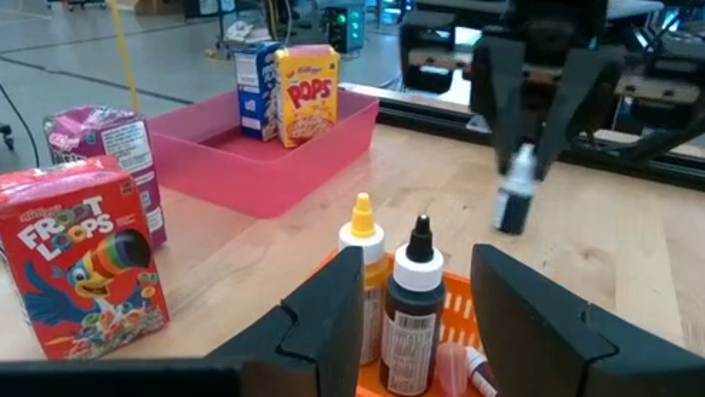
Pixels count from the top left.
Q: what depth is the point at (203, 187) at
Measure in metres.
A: 0.49 m
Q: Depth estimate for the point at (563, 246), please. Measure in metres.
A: 0.44 m
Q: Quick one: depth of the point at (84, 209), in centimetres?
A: 27 cm
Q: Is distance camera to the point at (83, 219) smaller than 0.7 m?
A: yes
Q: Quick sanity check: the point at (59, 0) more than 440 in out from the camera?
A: no
